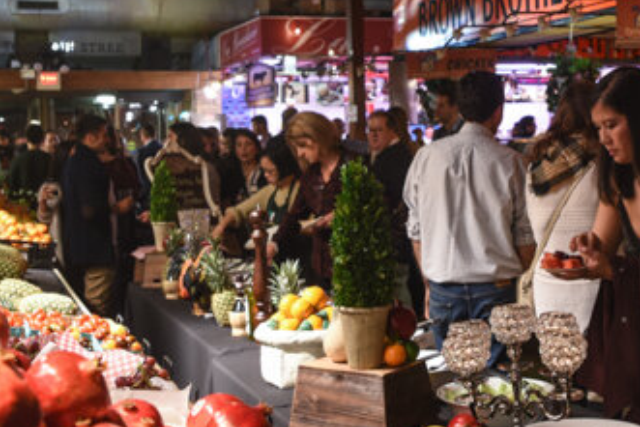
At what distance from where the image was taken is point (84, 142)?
7.52 metres

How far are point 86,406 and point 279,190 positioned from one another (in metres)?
4.33

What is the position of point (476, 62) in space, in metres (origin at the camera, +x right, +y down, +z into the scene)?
(1.72, -1.65, 10.22)

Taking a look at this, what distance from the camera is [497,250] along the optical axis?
4.25 meters

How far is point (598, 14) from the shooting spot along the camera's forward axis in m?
8.86

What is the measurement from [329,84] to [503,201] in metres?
11.5

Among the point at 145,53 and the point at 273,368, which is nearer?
the point at 273,368

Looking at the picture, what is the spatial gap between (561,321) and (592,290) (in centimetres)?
147

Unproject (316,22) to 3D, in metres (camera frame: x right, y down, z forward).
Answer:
(-0.04, -2.70, 13.30)

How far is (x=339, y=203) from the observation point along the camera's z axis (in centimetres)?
258

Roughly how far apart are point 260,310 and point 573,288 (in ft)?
4.28

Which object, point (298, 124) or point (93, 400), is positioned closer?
point (93, 400)

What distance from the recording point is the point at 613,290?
8.62ft

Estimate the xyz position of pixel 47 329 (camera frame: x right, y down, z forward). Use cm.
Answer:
(-105, 45, 378)

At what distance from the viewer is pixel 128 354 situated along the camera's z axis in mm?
3378

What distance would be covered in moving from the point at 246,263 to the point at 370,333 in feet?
7.40

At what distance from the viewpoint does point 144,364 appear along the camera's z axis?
3.46 meters

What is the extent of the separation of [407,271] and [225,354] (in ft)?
7.96

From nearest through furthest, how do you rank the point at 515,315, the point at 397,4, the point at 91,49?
the point at 515,315, the point at 397,4, the point at 91,49

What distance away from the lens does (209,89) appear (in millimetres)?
18046

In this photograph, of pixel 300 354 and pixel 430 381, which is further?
pixel 300 354

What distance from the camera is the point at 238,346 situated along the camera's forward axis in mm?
3941

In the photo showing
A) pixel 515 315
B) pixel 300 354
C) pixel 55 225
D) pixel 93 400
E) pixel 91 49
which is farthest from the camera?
pixel 91 49
